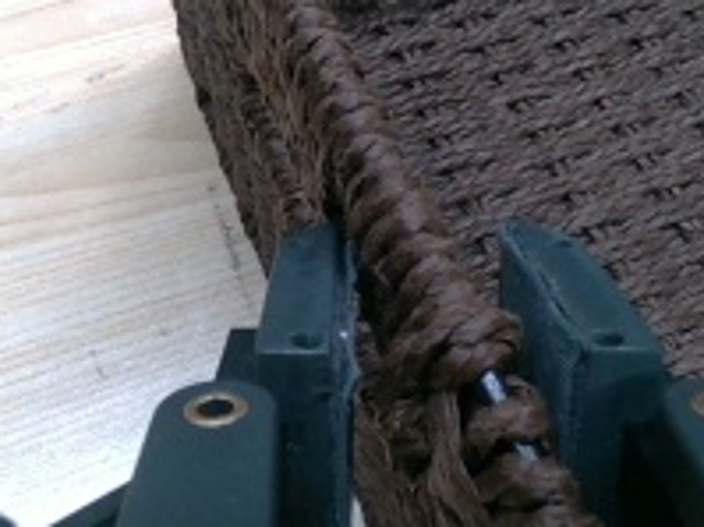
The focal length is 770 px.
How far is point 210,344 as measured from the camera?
0.20 meters

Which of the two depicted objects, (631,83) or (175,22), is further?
(175,22)

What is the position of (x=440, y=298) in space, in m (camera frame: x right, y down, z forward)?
(0.009, 0.004, 0.082)

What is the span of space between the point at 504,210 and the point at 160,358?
0.10 m

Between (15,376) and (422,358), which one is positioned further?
(15,376)

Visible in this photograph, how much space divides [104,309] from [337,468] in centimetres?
14.5

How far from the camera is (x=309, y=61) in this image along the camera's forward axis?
10.3cm

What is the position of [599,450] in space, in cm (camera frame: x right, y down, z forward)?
(2.5, 1.9, 7.9)

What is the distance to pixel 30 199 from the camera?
224 mm

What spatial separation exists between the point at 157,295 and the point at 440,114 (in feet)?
0.32

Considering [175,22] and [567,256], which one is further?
[175,22]

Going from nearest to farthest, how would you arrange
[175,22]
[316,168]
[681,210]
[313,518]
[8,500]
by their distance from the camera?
[313,518]
[316,168]
[8,500]
[681,210]
[175,22]

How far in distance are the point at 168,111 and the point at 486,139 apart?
0.325ft

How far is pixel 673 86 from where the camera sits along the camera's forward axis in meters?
0.23

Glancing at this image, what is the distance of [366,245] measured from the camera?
92mm

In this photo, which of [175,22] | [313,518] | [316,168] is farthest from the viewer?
[175,22]

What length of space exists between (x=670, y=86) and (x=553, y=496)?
196 millimetres

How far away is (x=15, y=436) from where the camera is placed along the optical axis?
193 mm

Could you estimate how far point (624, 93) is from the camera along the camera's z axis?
233 millimetres

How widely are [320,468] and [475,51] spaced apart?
0.623 feet

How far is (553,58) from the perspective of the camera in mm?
240

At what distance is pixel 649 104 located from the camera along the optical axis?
231 mm

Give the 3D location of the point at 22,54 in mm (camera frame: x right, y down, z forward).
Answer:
(-108, -69, 249)
